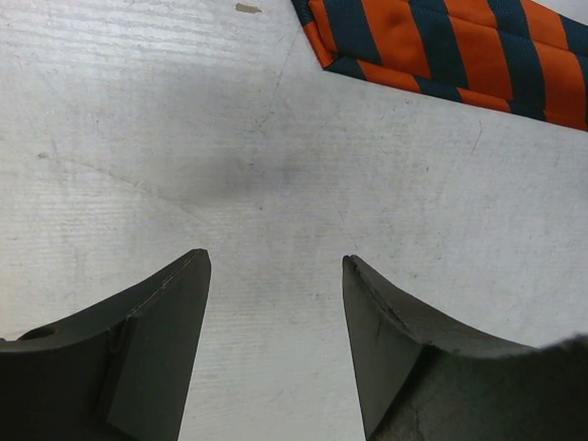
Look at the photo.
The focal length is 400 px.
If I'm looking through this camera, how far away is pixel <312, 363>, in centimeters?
about 27.7 cm
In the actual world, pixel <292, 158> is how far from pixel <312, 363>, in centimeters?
about 14.5 cm
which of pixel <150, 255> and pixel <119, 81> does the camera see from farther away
pixel <150, 255>
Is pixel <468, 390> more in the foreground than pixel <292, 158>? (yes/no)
yes
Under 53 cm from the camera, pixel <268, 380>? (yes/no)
yes
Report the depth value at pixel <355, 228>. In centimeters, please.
about 25.0 cm
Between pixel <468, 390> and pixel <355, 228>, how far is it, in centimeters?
about 20.2 cm
